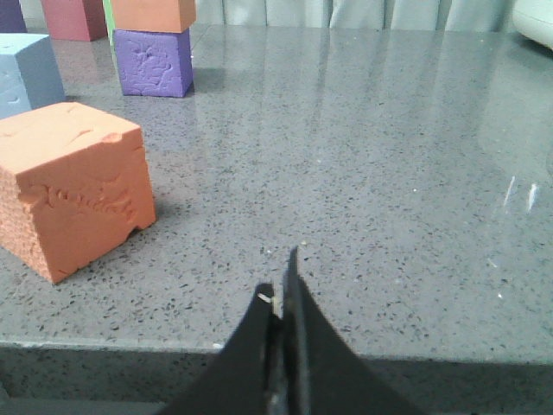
If the arm carries something sideways from the blue block seen at (31, 86) to the large orange cube seen at (166, 16), which direction does it move across the picture, right or left?
right

Suppose I flip the picture like a mirror. Where does the blue block seen at (31, 86) land relative to the large orange cube seen at (166, 16): right or left?
right

If the robot must leave behind whichever item appears nearer the top of the photo, which of the blue block seen at (31, 86) or the large orange cube seen at (166, 16) does it take?
the blue block

